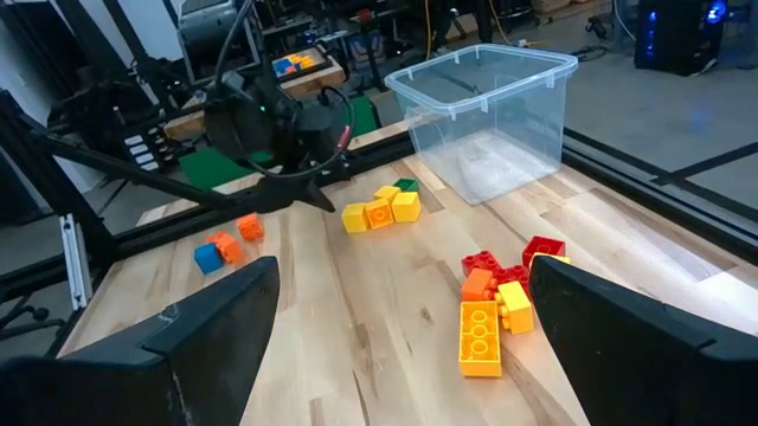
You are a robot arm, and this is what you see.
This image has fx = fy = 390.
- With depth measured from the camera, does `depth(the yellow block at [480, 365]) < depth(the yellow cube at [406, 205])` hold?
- yes
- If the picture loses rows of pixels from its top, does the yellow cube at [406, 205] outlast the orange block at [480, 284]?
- no
